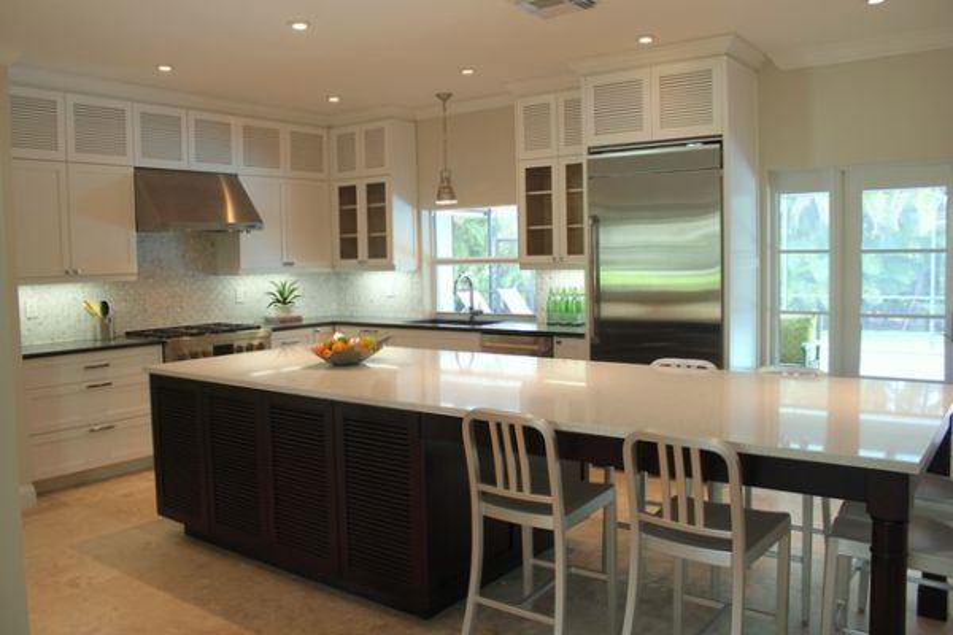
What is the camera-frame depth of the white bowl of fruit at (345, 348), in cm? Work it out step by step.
Edges: (311, 348), (382, 348)
Actual size across the line of sight ≈ 35.6 cm
Apparent size = 382 - 311 = 71 px
Focal length ≈ 810 px
Depth = focal length · actual size / apparent size = 810 · 35.6 / 71 = 406.1 cm
